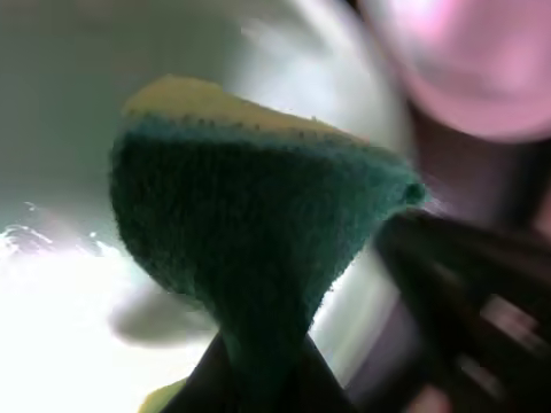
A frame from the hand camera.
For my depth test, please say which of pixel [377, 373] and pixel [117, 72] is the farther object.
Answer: Pixel [377, 373] lies farther out.
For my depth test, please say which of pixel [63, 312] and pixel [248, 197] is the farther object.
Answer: Pixel [63, 312] lies farther out.
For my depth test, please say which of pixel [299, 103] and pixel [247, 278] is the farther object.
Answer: Pixel [299, 103] lies farther out.
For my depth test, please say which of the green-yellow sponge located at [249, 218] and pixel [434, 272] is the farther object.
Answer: Pixel [434, 272] lies farther out.
